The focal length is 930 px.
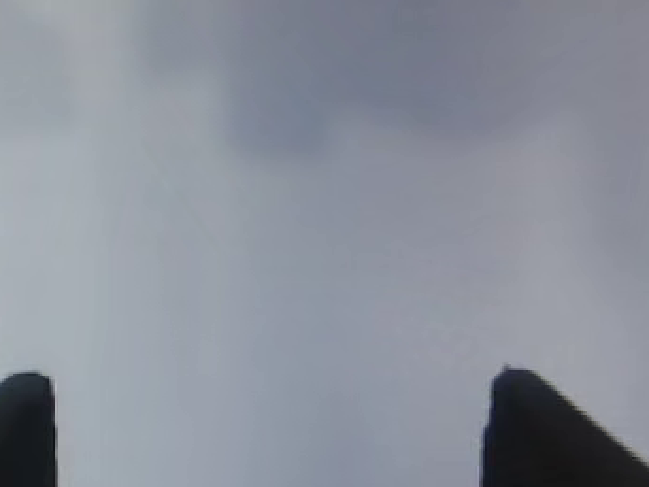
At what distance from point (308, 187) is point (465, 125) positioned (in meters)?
0.045

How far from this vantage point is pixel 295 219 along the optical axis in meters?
0.244

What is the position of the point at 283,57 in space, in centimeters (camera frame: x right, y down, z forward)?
(-1.0, -4.8, 23.5)

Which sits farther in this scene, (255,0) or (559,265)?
(559,265)

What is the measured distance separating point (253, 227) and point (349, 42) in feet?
0.177

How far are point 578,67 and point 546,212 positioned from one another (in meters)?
0.040

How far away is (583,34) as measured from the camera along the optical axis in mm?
251

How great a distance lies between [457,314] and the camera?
0.847ft

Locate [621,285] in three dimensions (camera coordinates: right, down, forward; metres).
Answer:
(0.082, 0.011, 0.267)

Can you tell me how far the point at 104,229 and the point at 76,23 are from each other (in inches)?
2.05

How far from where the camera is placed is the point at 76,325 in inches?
9.31

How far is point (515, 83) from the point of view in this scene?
25.0cm

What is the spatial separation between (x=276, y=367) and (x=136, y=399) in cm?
3.8

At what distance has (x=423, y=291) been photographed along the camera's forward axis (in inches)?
10.03

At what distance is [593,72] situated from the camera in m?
0.254

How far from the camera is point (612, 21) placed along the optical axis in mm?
252

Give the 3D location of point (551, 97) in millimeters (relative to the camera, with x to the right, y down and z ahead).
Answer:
(61, -39, 252)

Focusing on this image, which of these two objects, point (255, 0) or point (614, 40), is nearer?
point (255, 0)

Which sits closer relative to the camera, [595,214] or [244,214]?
[244,214]

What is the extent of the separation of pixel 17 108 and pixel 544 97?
137 mm

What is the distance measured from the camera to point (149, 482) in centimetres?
24.8
